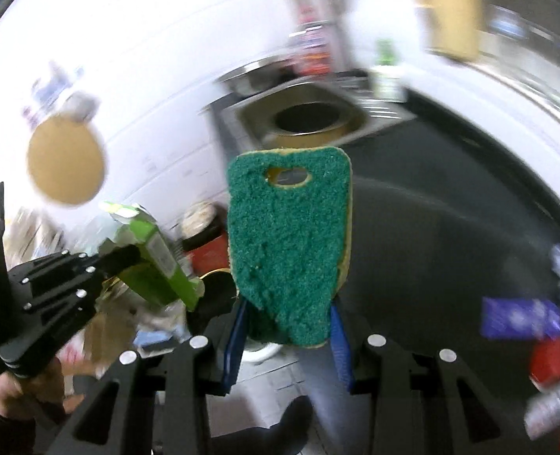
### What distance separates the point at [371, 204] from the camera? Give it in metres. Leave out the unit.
0.373

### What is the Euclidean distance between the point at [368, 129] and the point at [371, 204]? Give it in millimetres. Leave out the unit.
220

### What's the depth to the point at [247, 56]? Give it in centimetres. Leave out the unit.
84.1

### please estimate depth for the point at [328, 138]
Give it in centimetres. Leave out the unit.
59.5

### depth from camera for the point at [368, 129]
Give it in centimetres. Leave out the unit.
48.5

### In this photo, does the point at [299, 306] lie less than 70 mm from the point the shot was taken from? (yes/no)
No.

